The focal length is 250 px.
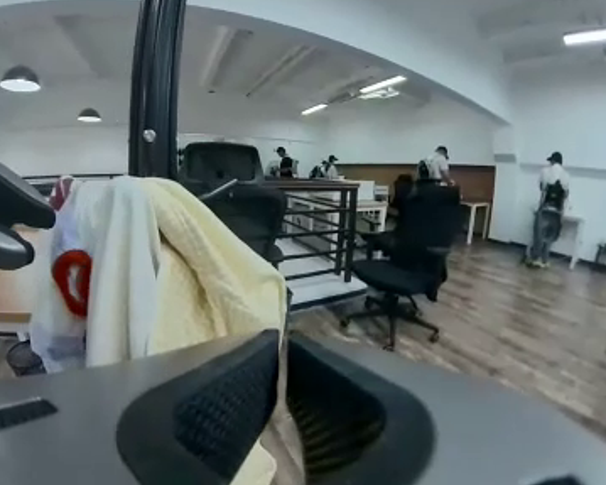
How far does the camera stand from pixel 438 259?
154.6cm

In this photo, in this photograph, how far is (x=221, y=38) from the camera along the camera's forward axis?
3.579 metres

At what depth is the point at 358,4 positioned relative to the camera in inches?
64.55

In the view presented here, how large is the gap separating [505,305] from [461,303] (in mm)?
450

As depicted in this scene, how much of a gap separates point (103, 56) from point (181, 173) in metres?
5.588

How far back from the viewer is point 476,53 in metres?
2.592

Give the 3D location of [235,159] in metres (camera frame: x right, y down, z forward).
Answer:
(-0.254, -0.311, 0.903)

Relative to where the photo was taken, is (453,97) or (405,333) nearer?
(405,333)

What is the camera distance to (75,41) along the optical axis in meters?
2.685

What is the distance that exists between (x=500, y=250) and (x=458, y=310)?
264.0 centimetres

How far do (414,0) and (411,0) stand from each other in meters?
0.068

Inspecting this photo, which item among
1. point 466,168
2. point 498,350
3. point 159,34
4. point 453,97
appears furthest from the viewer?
point 466,168

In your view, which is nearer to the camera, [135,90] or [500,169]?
[135,90]

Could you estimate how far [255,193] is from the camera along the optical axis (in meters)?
0.912

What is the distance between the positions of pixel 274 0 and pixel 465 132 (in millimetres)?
4466

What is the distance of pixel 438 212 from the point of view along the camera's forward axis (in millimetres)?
1794

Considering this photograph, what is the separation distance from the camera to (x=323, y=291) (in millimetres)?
2202

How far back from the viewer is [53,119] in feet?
12.489

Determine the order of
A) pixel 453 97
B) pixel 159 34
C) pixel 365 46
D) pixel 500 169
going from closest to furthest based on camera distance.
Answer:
pixel 159 34, pixel 365 46, pixel 453 97, pixel 500 169

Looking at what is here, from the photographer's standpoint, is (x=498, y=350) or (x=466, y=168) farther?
(x=466, y=168)

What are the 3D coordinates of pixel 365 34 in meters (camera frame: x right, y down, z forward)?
(0.572, -1.747, 1.736)

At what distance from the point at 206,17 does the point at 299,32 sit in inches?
27.22

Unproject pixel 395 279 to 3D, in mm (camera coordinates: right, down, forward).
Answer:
(587, 241, 1585)
